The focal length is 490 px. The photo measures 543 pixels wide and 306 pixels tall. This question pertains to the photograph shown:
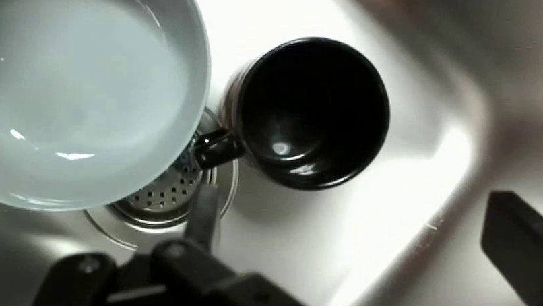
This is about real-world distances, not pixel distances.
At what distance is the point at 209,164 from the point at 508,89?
0.765 feet

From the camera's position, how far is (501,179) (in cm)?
38.3

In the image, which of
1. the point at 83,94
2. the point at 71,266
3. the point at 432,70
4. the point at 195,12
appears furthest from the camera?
the point at 432,70

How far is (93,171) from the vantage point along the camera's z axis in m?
0.339

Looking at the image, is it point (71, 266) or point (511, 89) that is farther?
point (511, 89)

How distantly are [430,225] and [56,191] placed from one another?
285 millimetres

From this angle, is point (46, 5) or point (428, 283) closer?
point (46, 5)

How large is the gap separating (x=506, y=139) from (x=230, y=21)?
0.227m

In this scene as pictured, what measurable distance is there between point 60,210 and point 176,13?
0.150m

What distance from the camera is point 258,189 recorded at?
1.245 ft

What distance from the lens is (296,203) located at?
386 mm

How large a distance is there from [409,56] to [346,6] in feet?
0.210

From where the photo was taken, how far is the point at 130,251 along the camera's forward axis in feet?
1.198

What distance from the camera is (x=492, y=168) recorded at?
0.391 m

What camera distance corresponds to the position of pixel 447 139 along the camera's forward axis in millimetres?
404

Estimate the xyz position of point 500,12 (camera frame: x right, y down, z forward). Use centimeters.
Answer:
(15.4, -9.5, 34.3)

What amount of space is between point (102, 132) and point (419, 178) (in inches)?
9.80

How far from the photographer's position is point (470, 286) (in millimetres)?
387

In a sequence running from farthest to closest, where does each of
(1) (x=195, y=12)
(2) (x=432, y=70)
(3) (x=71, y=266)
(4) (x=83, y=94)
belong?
1. (2) (x=432, y=70)
2. (4) (x=83, y=94)
3. (1) (x=195, y=12)
4. (3) (x=71, y=266)

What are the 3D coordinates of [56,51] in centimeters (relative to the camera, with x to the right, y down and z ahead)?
(-15.3, -7.2, 34.7)

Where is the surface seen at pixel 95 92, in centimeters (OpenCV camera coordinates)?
(-12.8, -4.4, 35.3)

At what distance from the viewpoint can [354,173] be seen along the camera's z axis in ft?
0.941

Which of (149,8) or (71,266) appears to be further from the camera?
(149,8)
